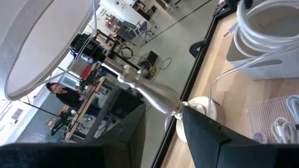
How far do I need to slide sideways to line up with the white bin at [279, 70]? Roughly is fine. right 22 cm
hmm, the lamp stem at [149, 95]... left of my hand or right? left
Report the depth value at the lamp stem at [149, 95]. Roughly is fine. 32 cm
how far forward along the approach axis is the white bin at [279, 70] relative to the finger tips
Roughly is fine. 17 cm
